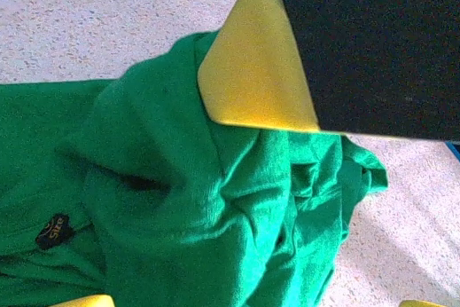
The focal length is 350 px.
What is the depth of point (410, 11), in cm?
5.8
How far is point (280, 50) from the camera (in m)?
0.069
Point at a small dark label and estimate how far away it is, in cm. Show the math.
Position in the image: (58, 231)
Endpoints: (48, 223), (60, 243)
Apparent span = sqrt((60 - 48)**2 + (243 - 223)**2) = 23 px
True span ~ 1.2 cm
Depth = focal length * true span / apparent span = 350 * 1.2 / 23 = 18.3 cm
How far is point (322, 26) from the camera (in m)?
0.064
